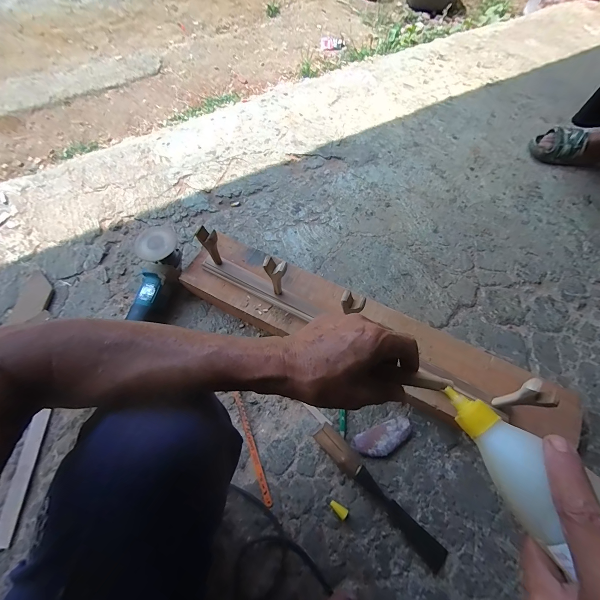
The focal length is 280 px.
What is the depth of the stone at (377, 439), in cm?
54.8
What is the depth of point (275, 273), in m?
0.526
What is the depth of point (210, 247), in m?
0.558
